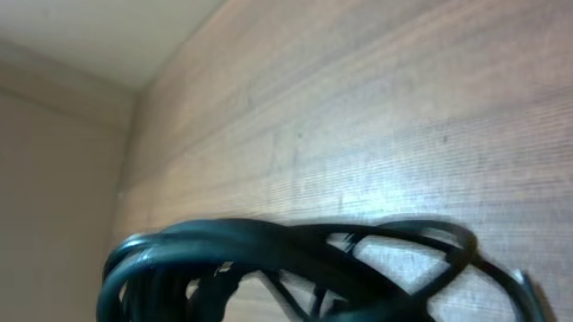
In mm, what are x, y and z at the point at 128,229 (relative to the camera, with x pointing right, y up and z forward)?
(-324, -140, 757)

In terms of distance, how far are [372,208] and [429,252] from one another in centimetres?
5.7

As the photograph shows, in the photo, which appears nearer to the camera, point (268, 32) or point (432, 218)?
point (432, 218)

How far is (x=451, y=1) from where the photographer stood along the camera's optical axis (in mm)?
296

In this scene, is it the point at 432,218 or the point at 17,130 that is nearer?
the point at 432,218

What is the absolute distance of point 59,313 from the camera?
30.18 inches

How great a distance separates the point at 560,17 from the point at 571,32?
0.042 ft

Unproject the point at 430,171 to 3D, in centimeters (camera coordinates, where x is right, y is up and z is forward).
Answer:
(9.8, -0.7, 27.2)

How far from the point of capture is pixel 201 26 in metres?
0.705

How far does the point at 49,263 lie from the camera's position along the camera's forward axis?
0.773 meters

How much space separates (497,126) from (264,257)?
0.213 metres

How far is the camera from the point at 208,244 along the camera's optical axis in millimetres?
89

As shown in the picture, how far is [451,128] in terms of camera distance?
0.881ft

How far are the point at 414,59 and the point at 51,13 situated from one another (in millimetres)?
697

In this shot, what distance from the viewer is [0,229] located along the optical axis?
0.734 meters

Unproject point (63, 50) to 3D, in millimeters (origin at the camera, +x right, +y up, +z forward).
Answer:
(-486, 241, 805)

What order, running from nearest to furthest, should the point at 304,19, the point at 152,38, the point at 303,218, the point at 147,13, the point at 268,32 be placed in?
1. the point at 303,218
2. the point at 304,19
3. the point at 268,32
4. the point at 147,13
5. the point at 152,38

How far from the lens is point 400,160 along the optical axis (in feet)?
0.959

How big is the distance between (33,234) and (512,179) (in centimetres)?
86.7

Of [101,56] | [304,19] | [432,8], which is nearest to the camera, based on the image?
[432,8]

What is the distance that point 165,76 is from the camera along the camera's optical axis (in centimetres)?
81.3

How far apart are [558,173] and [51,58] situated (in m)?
0.949

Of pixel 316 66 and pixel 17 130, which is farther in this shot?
pixel 17 130
